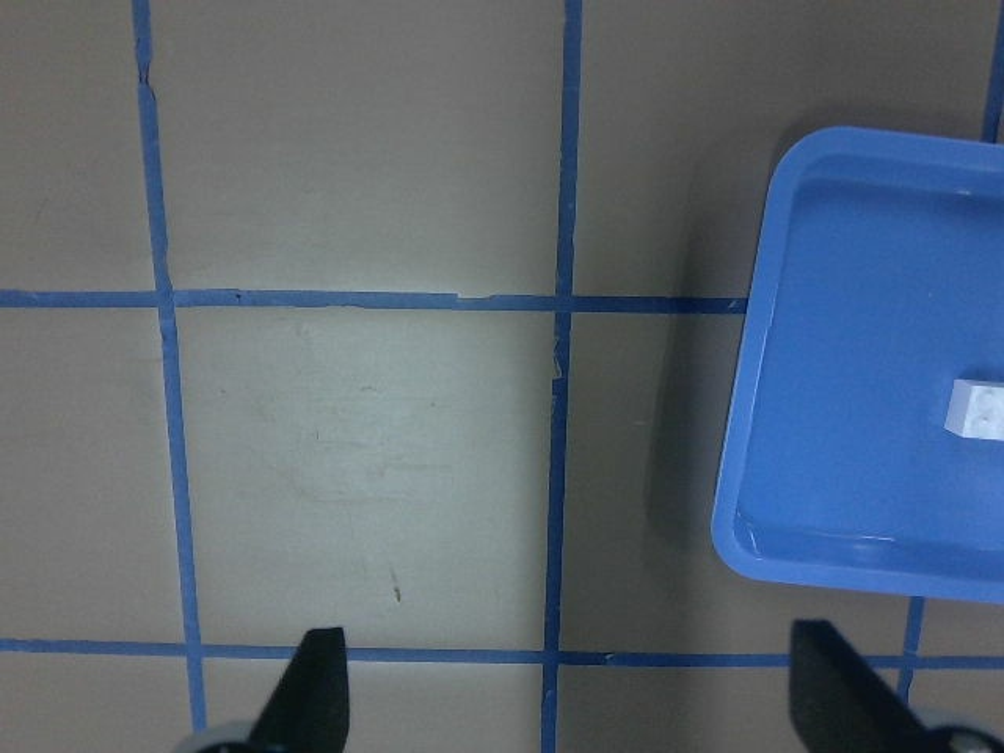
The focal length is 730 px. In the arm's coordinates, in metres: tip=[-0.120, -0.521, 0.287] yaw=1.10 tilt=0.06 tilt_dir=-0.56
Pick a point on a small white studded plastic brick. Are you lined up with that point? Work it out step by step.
Small white studded plastic brick: pixel (978, 400)
Spot straight below the gripper: (531, 392)
Error right in the image ≈ 0.269 m
Error up in the image ≈ -0.008 m
Image right, in the arm's axes = (cos(yaw), sin(yaw)) = (cos(1.10), sin(1.10)) = (0.454, 0.891)
Image up, in the arm's axes = (-sin(yaw), cos(yaw)) = (-0.891, 0.454)
Move = error right × image right + error up × image up = 0.269 × (0.454, 0.891) + (-0.008) × (-0.891, 0.454) = (0.129, 0.236) m
New position = tip + move = (-0.120, -0.521) + (0.129, 0.236) = (0.009, -0.285) m
Length of the move = √(0.129² + 0.236²) = 0.269 m
Lined up (within 0.02 m)? 0.269 ≥ 0.02, so no
